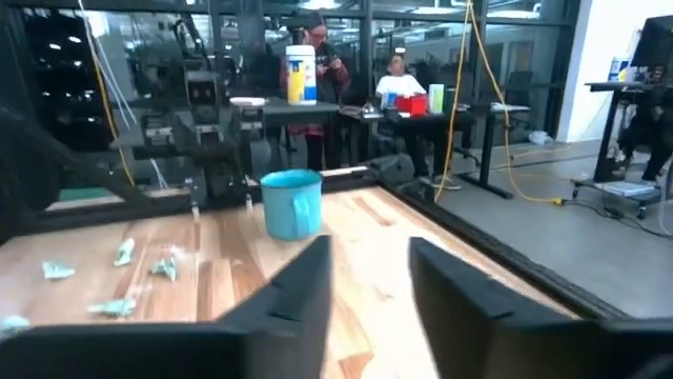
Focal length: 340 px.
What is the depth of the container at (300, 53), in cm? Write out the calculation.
Actual size ≈ 11.0 cm
Edges: (287, 75), (316, 74)
Size in pixels = sqrt((316 - 287)^2 + (75 - 74)^2) = 29 px
Depth = focal length * actual size / size in pixels = 340 * 11.0 / 29 = 129.0 cm
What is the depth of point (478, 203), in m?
2.802
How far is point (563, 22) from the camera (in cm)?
398.0
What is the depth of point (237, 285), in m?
0.455
